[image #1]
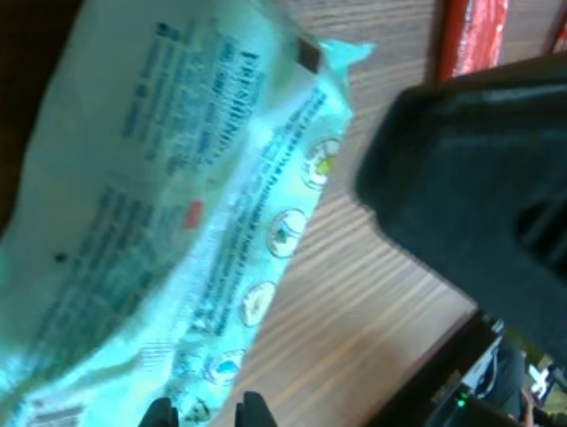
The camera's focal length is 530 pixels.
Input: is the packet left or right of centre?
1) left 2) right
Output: 1)
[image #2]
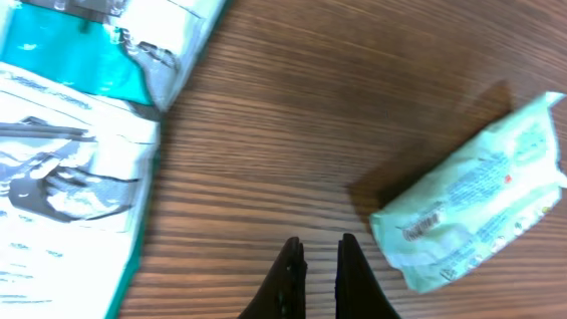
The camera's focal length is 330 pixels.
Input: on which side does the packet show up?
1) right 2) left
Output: 1)
